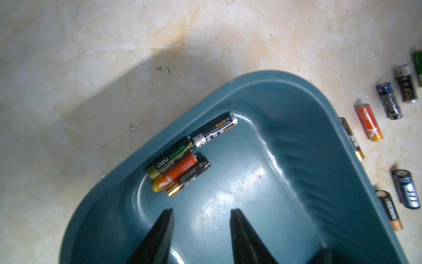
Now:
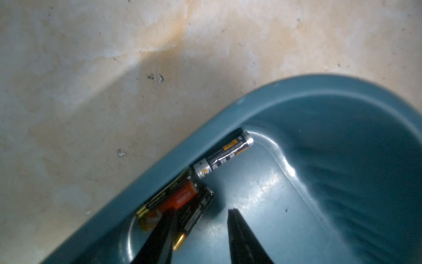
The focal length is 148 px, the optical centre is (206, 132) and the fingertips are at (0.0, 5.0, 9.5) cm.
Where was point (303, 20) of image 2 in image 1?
[274, 35]
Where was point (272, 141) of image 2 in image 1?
[251, 123]
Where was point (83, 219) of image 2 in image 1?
[97, 181]
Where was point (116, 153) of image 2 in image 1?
[129, 128]
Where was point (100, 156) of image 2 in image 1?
[115, 130]
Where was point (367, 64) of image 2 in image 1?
[318, 71]
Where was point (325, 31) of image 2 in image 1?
[289, 45]
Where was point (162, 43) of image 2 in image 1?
[169, 43]
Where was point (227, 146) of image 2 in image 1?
[218, 124]
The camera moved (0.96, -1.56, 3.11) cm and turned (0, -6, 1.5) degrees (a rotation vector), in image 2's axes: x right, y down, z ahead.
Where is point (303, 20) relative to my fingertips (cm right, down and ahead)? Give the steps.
In image 1: (274, 35)
Lens distortion: small
Without the rotation = (274, 35) rotated by (0, 6, -1.5) degrees = (291, 28)
Disparity in x = 291 - 303 = -12 px
Pixels from centre = 291 - 206 = 85 px
Depth = (focal length * move right - pixels from centre * move ahead) / disparity = (148 * 0.96 - 85 * 3.11) / (-12) = (142.08 - 264.35) / (-12) = -122.27 / (-12) = 10.2 cm
Right of the camera: about 6.7 cm
Down from the camera: about -7.3 cm
Offset = (right, down, depth) - fingertips = (6.7, -7.3, 10.2) - (0.0, 5.0, 9.5) = (6.7, -12.3, 0.7) cm
Would the fingertips close on that exact spot? no
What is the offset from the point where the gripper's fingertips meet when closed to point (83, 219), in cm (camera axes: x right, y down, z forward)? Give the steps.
In image 1: (97, 181)
Lens distortion: small
Without the rotation = (97, 181) rotated by (0, 6, -1.5) degrees = (120, 180)
Disparity in y = 180 - 219 = -39 px
Pixels from centre = 180 - 132 = 48 px
Depth = (focal length * move down - pixels from centre * move ahead) / disparity = (148 * (-1.56) - 48 * 3.11) / (-39) = (-230.88 - 149.28) / (-39) = -380.16 / (-39) = 9.7 cm
Right of the camera: about -8.1 cm
Down from the camera: about 5.4 cm
Offset = (right, down, depth) - fingertips = (-8.1, 5.4, 9.7) - (0.0, 5.0, 9.5) = (-8.1, 0.4, 0.2) cm
Would the fingertips close on that exact spot? no
